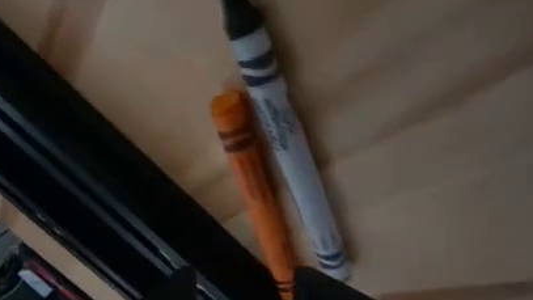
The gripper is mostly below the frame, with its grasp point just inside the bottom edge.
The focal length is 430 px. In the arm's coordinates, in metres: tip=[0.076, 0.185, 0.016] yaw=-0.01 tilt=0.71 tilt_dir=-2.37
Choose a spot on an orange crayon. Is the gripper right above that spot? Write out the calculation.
Orange crayon: at (250, 190)
Going straight down, the gripper lands at: (295, 223)
Error right in the picture ≈ -0.014 m
Error up in the picture ≈ 0.009 m
Picture right, in the arm's axes = (cos(yaw), sin(yaw)) = (cos(-0.01), sin(-0.01)) = (1.000, -0.010)
Picture up, in the arm's axes = (-sin(yaw), cos(yaw)) = (0.010, 1.000)
Move = error right × picture right + error up × picture up = -0.014 × (1.000, -0.010) + 0.009 × (0.010, 1.000) = (-0.014, 0.009) m
New position = tip + move = (0.076, 0.185) + (-0.014, 0.009) = (0.062, 0.194) m
Length of the move = √((-0.014)² + 0.009²) = 0.017 m
Lined up (within 0.02 m)? 0.017 < 0.02, so yes
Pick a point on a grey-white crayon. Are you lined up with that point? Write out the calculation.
Grey-white crayon: at (280, 140)
Going straight down, the gripper lands at: (295, 223)
Error right in the picture ≈ -0.007 m
Error up in the picture ≈ 0.028 m
Picture right, in the arm's axes = (cos(yaw), sin(yaw)) = (cos(-0.01), sin(-0.01)) = (1.000, -0.010)
Picture up, in the arm's axes = (-sin(yaw), cos(yaw)) = (0.010, 1.000)
Move = error right × picture right + error up × picture up = -0.007 × (1.000, -0.010) + 0.028 × (0.010, 1.000) = (-0.007, 0.028) m
New position = tip + move = (0.076, 0.185) + (-0.007, 0.028) = (0.069, 0.213) m
Length of the move = √((-0.007)² + 0.028²) = 0.029 m
Lined up (within 0.02 m)? 0.029 ≥ 0.02, so no
